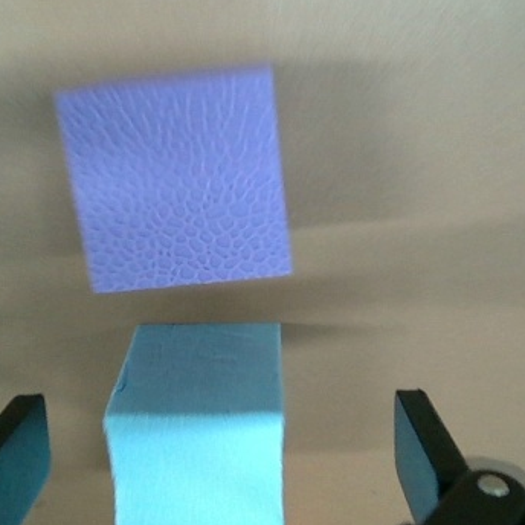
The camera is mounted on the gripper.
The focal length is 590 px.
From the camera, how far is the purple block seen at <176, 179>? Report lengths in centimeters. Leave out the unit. 16.2
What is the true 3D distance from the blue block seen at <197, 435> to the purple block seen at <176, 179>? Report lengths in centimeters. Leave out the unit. 7.7
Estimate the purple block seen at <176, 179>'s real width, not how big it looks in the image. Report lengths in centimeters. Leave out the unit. 5.8
